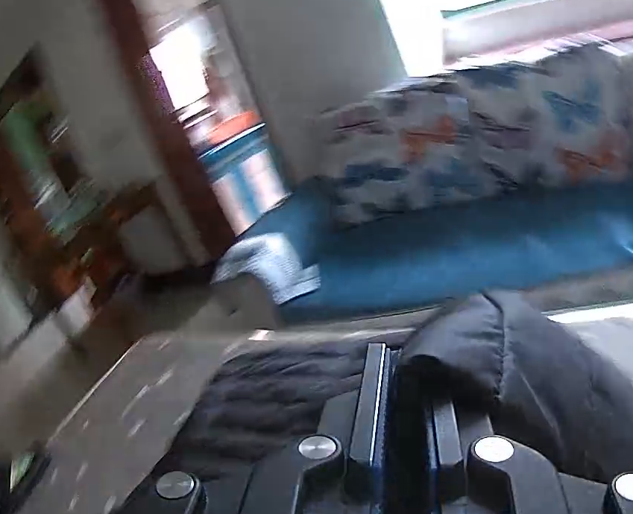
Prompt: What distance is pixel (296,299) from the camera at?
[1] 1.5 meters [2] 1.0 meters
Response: 1

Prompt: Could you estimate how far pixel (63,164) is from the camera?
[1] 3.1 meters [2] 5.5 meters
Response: 1

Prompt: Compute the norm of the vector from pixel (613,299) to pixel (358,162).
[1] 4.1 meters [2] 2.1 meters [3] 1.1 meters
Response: 3

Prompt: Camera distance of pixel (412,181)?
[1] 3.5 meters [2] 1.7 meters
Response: 2

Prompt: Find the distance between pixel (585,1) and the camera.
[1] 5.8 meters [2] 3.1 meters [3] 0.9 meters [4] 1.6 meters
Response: 4

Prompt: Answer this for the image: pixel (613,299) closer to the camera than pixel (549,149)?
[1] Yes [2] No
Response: 1

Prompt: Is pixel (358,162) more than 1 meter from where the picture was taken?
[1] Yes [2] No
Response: 1

